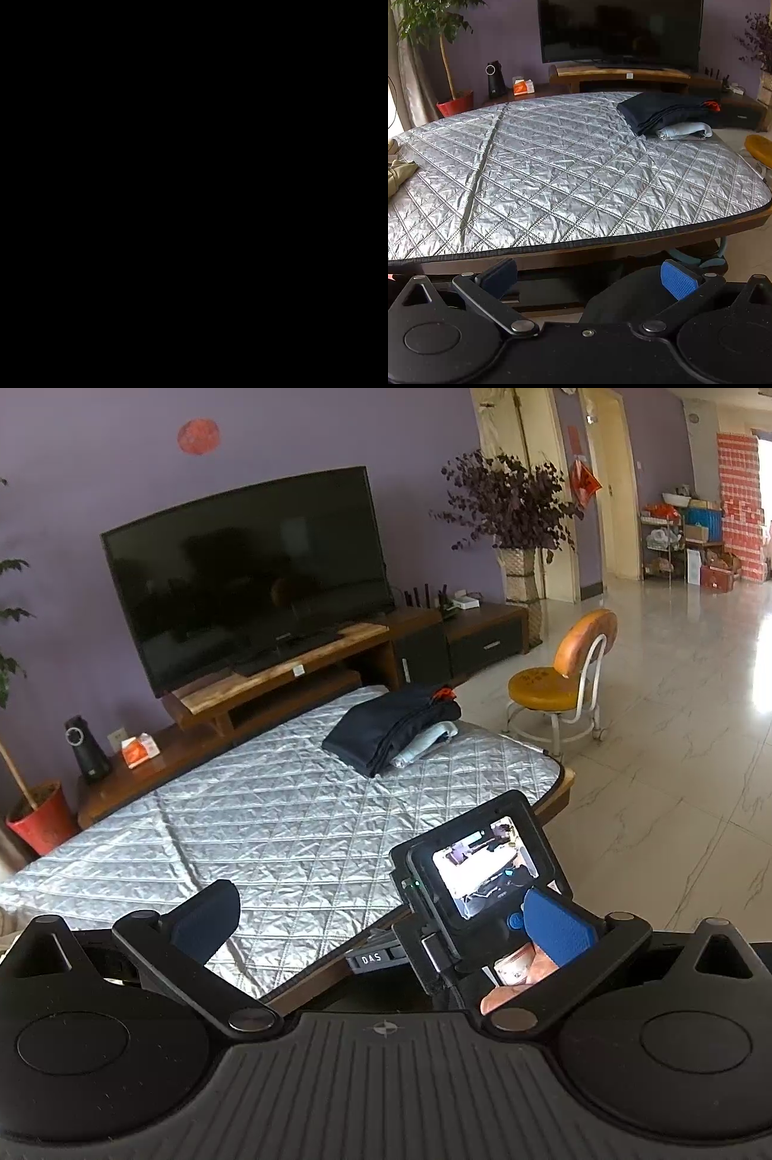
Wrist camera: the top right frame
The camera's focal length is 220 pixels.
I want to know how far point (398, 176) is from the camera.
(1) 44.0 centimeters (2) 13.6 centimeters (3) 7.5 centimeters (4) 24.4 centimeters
1
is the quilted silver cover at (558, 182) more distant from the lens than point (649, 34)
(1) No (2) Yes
1
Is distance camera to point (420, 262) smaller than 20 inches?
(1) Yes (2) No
1
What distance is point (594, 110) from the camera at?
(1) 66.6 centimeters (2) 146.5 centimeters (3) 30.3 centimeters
1
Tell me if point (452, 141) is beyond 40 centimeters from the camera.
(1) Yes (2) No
1
